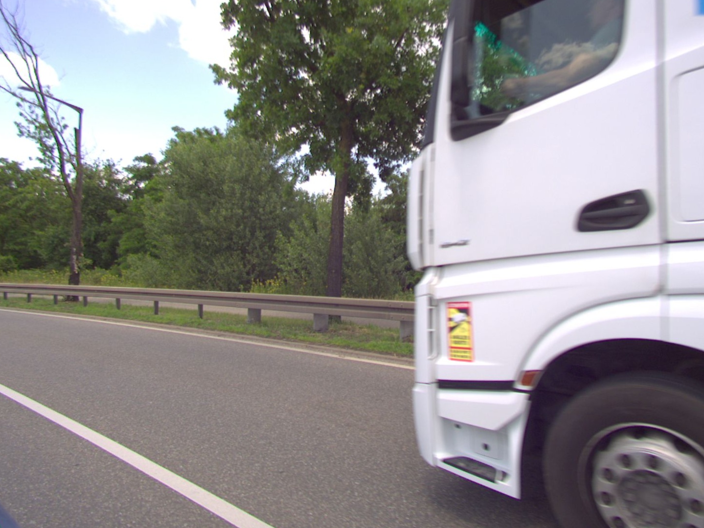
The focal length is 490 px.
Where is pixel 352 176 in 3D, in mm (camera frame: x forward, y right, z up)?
(9457, 13, 1650)

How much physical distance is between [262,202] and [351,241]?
5.13 metres

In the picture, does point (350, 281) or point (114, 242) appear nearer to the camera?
point (350, 281)

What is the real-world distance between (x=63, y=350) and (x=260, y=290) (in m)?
10.4

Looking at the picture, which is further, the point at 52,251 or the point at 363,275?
the point at 52,251

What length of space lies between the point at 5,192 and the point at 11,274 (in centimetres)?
988

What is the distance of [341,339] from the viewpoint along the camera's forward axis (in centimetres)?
963

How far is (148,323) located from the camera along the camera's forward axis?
48.2 feet

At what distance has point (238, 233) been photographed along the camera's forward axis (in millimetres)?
19202

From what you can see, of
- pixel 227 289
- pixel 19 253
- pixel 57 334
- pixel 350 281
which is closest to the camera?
pixel 57 334

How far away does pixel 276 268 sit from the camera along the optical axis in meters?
19.8

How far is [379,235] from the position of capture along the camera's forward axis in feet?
51.8

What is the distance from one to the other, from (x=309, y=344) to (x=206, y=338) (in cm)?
267

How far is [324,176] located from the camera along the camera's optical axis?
9.99 m

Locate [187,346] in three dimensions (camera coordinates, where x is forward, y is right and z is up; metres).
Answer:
(10.25, -3.39, -1.65)

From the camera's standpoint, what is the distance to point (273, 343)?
9.94 metres

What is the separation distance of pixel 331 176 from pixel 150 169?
2797 centimetres

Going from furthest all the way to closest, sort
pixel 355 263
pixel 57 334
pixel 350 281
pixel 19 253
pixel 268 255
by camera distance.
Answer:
pixel 19 253
pixel 268 255
pixel 350 281
pixel 355 263
pixel 57 334

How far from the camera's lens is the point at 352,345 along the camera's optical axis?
30.5 ft

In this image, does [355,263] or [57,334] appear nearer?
[57,334]

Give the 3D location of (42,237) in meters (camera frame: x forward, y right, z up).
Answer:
(47.43, -29.41, 2.48)

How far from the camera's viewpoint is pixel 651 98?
77.2 inches

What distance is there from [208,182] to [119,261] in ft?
67.4
